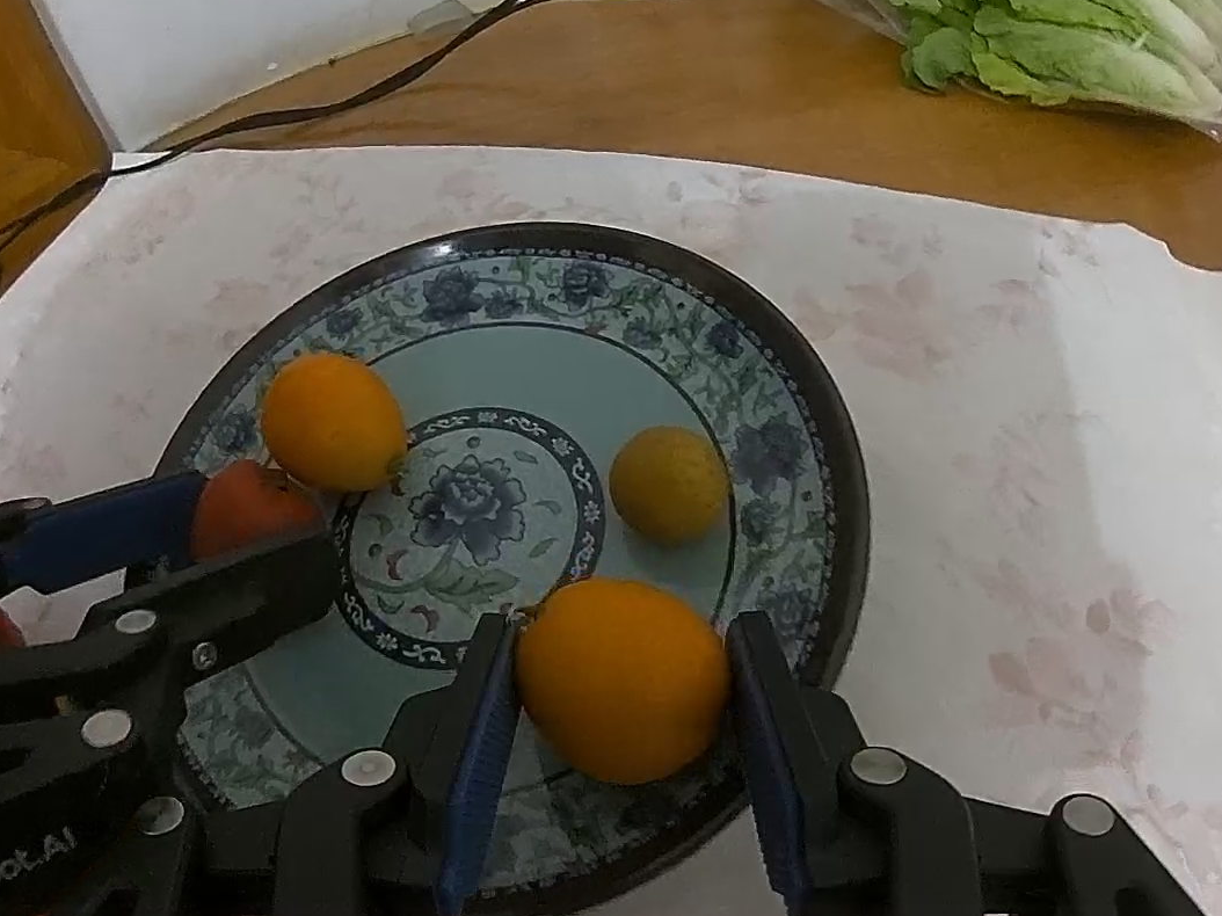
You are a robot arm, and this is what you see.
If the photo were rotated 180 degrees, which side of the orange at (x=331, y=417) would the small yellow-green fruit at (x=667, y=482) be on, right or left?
left
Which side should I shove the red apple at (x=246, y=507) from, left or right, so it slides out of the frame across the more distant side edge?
left
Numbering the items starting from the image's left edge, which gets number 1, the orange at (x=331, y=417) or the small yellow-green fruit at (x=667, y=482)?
the orange
